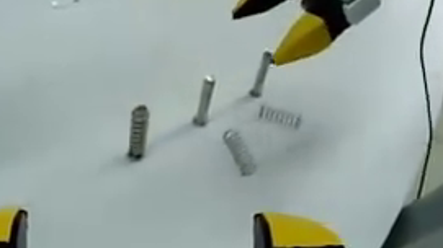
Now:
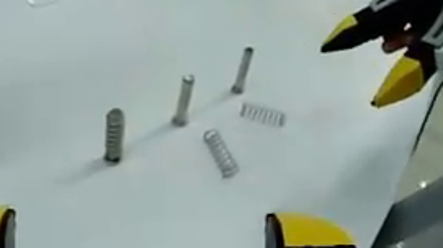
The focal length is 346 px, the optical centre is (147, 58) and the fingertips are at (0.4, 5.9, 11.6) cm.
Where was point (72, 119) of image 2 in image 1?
[93, 118]
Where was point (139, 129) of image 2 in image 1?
[161, 128]
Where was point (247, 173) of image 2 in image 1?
[265, 172]
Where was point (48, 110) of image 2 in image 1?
[71, 108]
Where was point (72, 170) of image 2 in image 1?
[94, 166]
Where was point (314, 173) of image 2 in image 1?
[327, 174]
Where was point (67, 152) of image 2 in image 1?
[89, 148]
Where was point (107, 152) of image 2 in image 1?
[130, 148]
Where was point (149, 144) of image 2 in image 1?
[171, 142]
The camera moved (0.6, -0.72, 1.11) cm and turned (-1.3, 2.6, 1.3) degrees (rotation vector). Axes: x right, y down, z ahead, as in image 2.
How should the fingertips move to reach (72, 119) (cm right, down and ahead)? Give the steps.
Match in image 1: (93, 118)
Lens distortion: small
Corrected for the turn = (93, 118) rotated by (1.3, -2.6, -1.3) degrees = (78, 112)
Parallax in y = 112 - 119 = -7 px, too small to triangulate
Depth ~ 34.5 cm
Right of the camera ~ -7.6 cm
Down from the camera ~ 6.3 cm
From the fingertips = (right, down, depth) - fingertips = (-7.6, 6.3, 34.5) - (0.4, 5.9, 11.6) = (-8.0, 0.4, 22.9) cm
Between the fingers? no
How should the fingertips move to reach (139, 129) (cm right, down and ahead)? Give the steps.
Match in image 1: (161, 128)
Lens distortion: small
Corrected for the turn = (161, 128) rotated by (1.3, -2.6, -1.3) degrees = (147, 120)
Parallax in y = 120 - 129 = -9 px, too small to triangulate
Depth ~ 34.1 cm
Right of the camera = (x - centre x) * depth / focal length = (139 - 147) * 34.1 / 346 = -0.8 cm
Down from the camera = (y - centre y) * depth / focal length = (129 - 58) * 34.1 / 346 = 7.0 cm
From the fingertips = (right, down, depth) - fingertips = (-0.8, 7.0, 34.1) - (0.4, 5.9, 11.6) = (-1.2, 1.1, 22.5) cm
Between the fingers? no
